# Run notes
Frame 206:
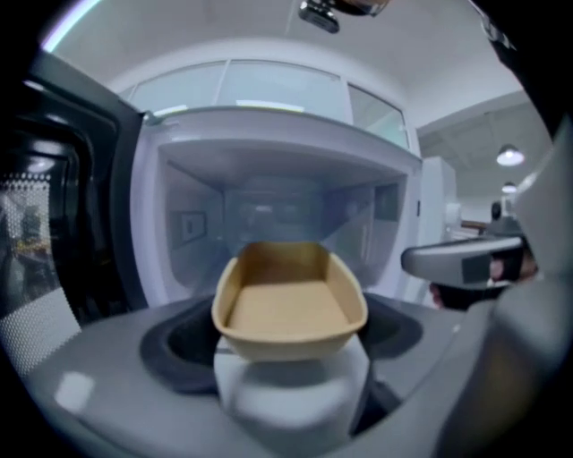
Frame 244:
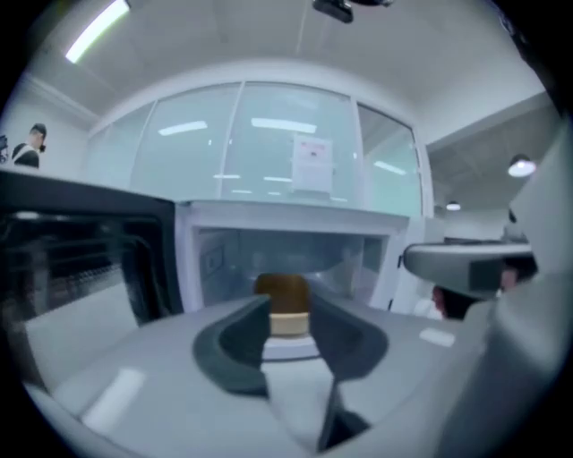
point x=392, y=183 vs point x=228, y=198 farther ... point x=392, y=183
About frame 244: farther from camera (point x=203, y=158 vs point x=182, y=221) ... point x=203, y=158
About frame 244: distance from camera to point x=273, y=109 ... 92.3cm
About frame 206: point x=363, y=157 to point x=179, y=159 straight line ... 19.2cm
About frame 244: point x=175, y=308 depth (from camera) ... 12.3cm
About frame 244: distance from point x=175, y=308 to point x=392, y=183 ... 169.4cm
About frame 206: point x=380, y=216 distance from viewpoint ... 18.4cm
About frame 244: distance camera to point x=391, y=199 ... 115.6cm
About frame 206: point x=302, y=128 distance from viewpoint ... 10.1cm
